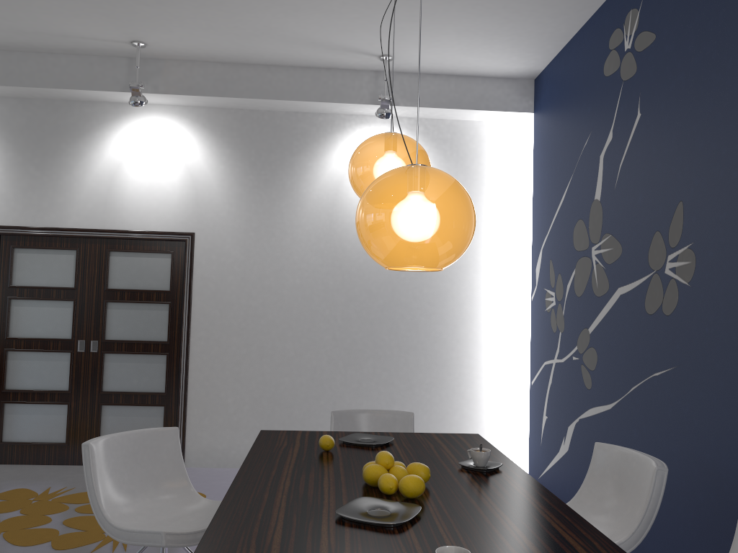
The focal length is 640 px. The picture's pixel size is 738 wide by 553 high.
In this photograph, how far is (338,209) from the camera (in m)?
5.79

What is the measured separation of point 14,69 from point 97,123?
75cm

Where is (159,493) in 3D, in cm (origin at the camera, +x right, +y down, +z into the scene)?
(-98, 102, 299)

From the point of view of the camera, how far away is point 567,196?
4782 millimetres

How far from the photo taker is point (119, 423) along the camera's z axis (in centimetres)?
559

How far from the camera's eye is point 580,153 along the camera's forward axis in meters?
4.56

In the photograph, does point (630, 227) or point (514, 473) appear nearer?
point (514, 473)

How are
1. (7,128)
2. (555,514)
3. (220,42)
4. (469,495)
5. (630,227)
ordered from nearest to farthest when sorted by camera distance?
(555,514) → (469,495) → (630,227) → (220,42) → (7,128)

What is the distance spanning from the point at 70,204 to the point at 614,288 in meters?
4.53

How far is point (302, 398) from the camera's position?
567cm

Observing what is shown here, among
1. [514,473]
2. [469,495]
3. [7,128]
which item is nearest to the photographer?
[469,495]

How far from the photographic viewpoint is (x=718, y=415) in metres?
2.88

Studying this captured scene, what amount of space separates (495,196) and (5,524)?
4.55 meters

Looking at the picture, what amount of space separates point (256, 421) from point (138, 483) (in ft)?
8.86

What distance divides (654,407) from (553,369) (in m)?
1.54

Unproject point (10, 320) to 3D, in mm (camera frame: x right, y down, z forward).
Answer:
(-3127, 380, 5574)

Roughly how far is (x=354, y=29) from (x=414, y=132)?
4.35 ft

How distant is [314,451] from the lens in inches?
110

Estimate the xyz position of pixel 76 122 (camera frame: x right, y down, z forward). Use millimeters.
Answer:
(-2592, -1371, 5669)

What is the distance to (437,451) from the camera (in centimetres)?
287

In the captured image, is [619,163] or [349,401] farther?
[349,401]

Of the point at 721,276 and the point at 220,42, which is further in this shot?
the point at 220,42

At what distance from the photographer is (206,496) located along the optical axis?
186 inches
